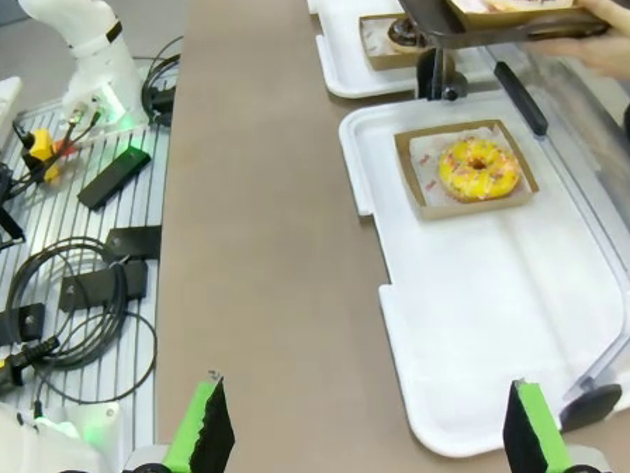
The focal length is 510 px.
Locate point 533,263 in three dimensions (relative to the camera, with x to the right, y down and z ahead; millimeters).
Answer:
(233, 29, 511)

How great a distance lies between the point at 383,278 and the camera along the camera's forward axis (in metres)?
0.538

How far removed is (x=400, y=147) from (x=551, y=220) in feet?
0.673

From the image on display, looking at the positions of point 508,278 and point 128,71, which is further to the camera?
point 128,71

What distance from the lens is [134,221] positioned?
2.775ft

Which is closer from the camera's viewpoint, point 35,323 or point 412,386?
point 412,386

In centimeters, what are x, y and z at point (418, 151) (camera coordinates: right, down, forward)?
(12.8, -10.7, 62.4)

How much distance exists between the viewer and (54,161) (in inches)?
36.32

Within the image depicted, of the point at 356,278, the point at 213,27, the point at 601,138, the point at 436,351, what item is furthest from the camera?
the point at 213,27

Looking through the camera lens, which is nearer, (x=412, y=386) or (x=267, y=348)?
(x=412, y=386)

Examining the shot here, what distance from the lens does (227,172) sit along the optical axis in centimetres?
67.1

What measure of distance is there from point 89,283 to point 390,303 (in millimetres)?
510

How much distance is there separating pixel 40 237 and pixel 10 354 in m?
0.245

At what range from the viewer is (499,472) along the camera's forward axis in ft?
1.290

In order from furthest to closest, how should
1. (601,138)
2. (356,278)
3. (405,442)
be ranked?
(356,278), (405,442), (601,138)

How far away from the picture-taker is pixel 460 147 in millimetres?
593

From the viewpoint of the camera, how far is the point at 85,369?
2.247ft

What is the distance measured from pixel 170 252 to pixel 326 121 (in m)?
0.282

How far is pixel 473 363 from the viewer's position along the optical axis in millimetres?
455

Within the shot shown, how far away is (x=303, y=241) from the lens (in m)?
0.583

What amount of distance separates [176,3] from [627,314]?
11.275ft

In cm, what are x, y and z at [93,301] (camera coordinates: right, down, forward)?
(-34.5, 9.9, 73.9)

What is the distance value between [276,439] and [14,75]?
11.162 feet
